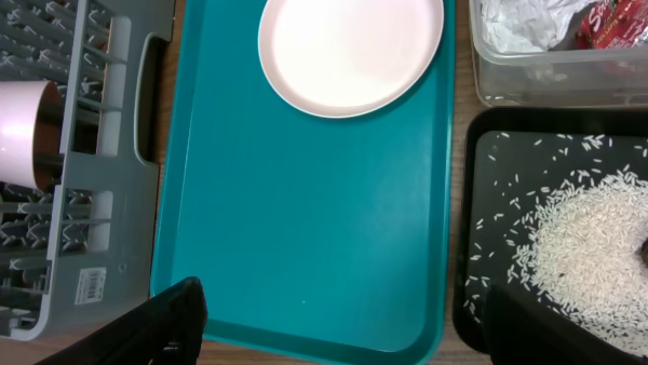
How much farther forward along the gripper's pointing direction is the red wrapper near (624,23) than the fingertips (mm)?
about 228 millimeters
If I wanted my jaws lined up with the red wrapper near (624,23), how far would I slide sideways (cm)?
22.2 centimeters right
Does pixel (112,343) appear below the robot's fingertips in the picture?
yes
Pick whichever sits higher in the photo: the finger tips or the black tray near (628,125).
the black tray near (628,125)
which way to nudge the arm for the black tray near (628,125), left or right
right
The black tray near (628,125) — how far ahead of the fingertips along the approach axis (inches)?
about 7.6 inches
